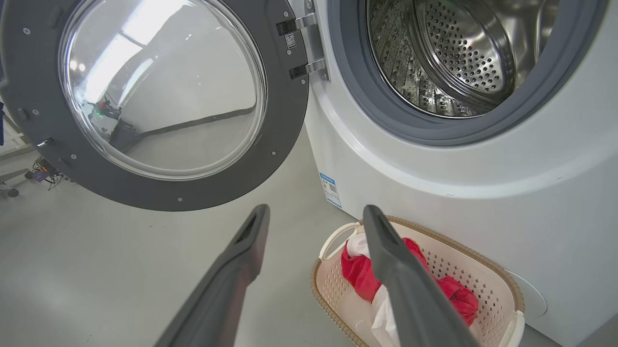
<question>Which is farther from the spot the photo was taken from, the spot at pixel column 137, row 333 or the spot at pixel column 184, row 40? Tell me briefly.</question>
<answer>The spot at pixel column 137, row 333 is more distant.</answer>
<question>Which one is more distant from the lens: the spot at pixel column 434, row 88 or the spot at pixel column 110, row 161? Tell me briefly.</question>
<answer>It's the spot at pixel column 434, row 88.</answer>
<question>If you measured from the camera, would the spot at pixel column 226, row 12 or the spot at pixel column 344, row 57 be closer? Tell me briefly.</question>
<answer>Going with the spot at pixel column 226, row 12.</answer>
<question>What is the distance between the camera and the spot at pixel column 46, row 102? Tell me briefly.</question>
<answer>Estimated at 32.6 cm.</answer>
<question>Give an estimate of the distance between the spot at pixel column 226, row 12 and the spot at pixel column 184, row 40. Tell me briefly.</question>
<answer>About 8.0 cm.</answer>
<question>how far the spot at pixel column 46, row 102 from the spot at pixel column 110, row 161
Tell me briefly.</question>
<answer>~11.6 cm</answer>
